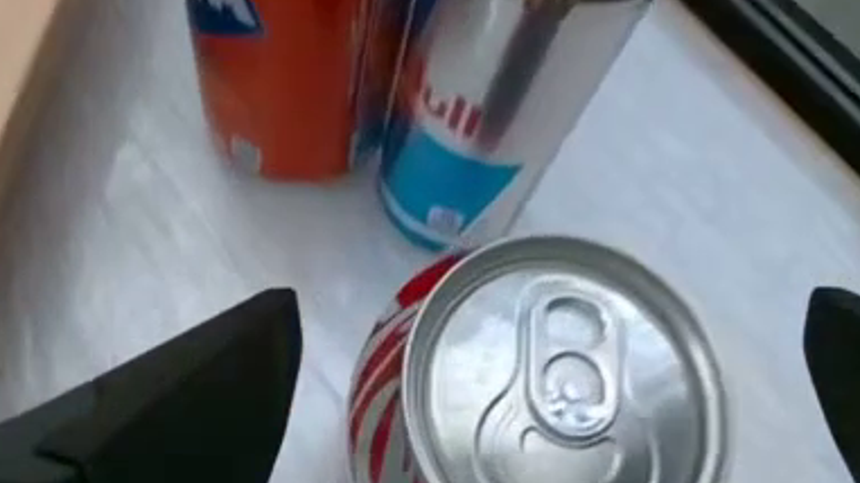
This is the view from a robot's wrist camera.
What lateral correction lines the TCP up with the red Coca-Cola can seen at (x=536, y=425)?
left: 0.3 centimeters

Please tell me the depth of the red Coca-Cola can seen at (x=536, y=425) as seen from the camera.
11.3 centimeters

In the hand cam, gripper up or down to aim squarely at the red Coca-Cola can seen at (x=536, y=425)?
down

